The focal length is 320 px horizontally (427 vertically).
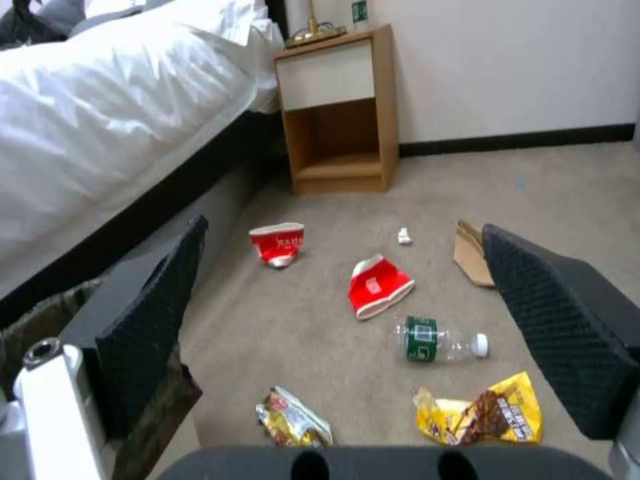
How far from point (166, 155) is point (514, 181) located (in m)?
1.068

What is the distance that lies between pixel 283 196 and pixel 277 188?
9.8 cm

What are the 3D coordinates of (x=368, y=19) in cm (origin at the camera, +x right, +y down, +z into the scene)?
(18.6, -65.6, 128.6)

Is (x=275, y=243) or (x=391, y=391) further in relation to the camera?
(x=275, y=243)

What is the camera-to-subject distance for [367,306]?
74.1 centimetres

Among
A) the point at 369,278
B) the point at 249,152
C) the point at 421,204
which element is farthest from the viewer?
the point at 249,152

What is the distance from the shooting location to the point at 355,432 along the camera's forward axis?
1.770ft

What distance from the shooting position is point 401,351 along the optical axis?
647 millimetres

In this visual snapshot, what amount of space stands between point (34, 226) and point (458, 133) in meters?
1.351

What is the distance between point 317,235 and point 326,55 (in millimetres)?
454

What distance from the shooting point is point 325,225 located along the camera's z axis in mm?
1115

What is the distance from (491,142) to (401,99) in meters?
0.380

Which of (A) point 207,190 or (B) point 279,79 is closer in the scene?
(A) point 207,190

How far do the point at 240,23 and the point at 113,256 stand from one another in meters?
0.584

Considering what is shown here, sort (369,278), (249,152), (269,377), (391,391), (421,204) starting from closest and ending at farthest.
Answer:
(391,391)
(269,377)
(369,278)
(421,204)
(249,152)

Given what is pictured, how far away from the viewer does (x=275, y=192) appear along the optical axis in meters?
1.442

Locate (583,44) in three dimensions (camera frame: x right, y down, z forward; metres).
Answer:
(0.883, -0.498, 1.093)

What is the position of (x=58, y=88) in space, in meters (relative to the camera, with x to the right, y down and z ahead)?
(-0.496, -0.216, 0.610)

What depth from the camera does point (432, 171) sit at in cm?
127.8

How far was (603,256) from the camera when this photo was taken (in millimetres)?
741

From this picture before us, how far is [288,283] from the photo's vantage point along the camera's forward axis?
35.59 inches

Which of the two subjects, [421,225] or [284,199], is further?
[284,199]

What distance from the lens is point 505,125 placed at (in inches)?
49.84
